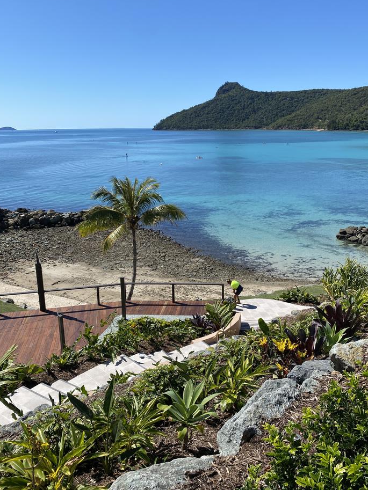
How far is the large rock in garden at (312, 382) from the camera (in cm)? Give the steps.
Edge pixels: (320, 370), (301, 393)
Actual size ≈ 32.7 cm
Size in pixels = √((320 - 301)² + (393 - 370)²) = 30 px
Focal length ≈ 360 px
Distance from the camera = focal length × actual size / size in pixels = 360 × 32.7 / 30 = 392.4 cm
